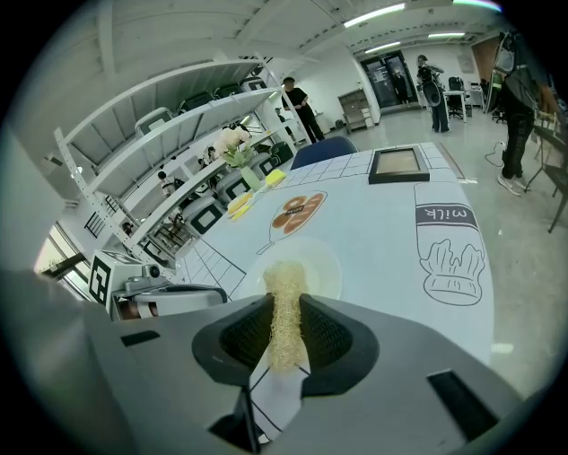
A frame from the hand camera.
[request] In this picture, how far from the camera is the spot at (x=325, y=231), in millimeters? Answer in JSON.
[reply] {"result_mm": 212}
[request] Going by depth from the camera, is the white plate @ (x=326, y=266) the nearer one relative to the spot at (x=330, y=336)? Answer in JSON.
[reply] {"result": false}
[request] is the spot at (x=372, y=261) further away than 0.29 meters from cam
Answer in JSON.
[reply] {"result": false}
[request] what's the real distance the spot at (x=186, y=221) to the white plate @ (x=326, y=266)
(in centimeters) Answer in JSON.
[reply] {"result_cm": 109.0}
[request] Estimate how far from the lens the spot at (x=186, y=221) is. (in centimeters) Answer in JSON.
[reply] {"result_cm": 90.2}
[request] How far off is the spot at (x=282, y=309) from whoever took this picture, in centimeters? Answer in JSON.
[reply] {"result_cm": 9.9}
